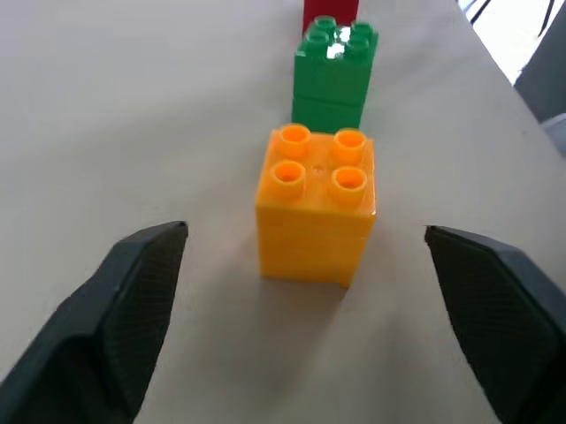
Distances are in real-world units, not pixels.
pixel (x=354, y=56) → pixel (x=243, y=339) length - 12 centimeters
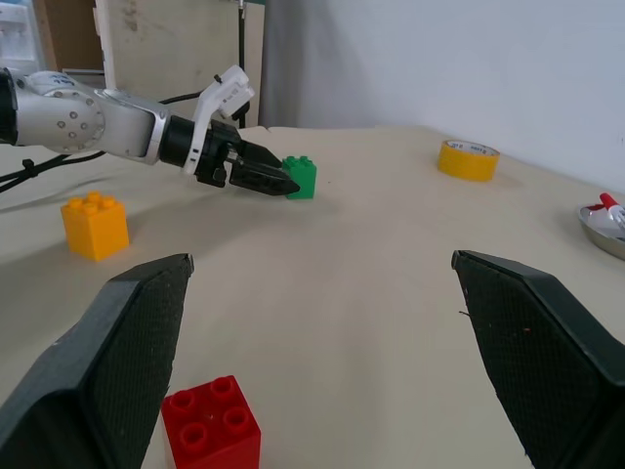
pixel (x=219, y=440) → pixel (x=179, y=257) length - 8 centimeters
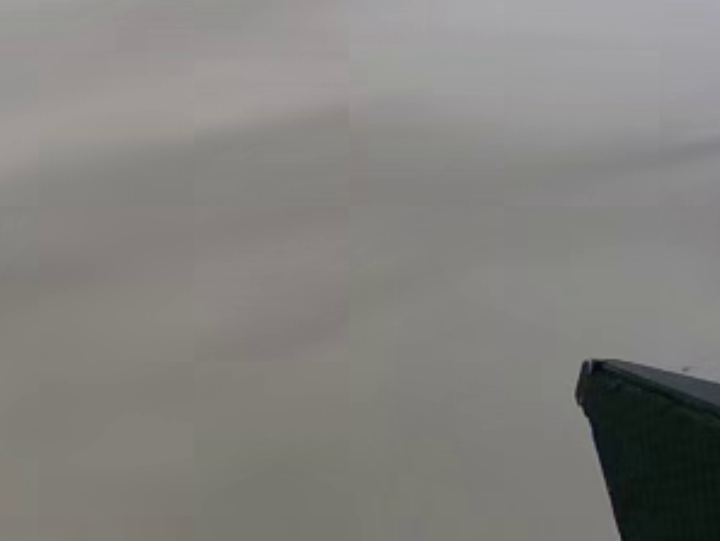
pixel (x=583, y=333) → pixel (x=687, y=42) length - 24 centimeters
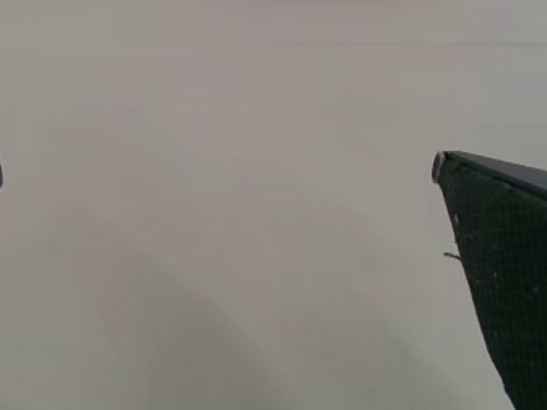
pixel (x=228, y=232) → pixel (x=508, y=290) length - 11 centimeters
